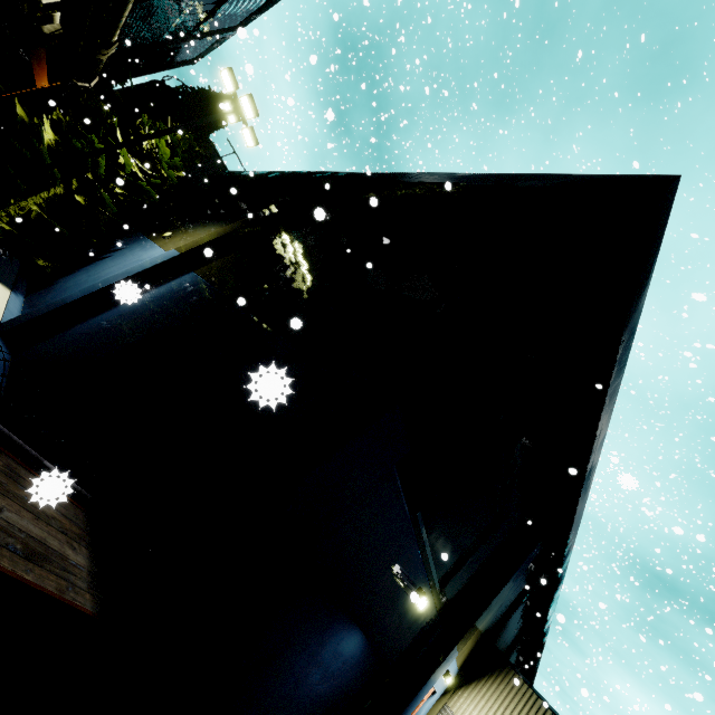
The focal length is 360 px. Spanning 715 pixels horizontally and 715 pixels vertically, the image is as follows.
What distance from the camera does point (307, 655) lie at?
6.14 m

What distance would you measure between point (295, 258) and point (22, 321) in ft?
24.7

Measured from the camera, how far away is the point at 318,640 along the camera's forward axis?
20.3 ft

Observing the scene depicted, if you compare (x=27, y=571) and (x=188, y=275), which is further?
(x=188, y=275)

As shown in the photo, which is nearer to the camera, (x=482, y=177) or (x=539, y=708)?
(x=482, y=177)

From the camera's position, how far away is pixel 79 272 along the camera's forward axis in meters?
14.5

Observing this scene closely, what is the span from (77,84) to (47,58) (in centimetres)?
485

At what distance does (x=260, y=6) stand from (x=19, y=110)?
11.7m

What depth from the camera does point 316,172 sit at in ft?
42.5

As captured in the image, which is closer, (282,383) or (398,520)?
(282,383)

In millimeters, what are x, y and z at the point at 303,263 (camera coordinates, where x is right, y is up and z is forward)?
(-1441, 2511, 9508)

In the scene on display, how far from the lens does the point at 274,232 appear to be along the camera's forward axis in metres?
12.3

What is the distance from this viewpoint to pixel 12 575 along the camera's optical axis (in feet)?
6.27

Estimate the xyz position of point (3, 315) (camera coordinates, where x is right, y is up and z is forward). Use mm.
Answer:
(-10408, 1233, 10523)

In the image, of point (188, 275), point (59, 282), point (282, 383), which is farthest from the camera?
point (59, 282)

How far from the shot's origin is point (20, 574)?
1978 millimetres

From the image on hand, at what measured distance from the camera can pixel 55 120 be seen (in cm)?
1487

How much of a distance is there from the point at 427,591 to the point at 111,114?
1992cm

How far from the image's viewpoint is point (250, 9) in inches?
674

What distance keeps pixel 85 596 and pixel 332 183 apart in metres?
11.7

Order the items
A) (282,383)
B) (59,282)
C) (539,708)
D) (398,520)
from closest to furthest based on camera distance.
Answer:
(282,383), (398,520), (539,708), (59,282)

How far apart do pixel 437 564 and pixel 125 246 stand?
17.7 metres

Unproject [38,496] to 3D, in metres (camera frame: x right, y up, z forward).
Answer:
(-1.40, -0.61, 1.57)
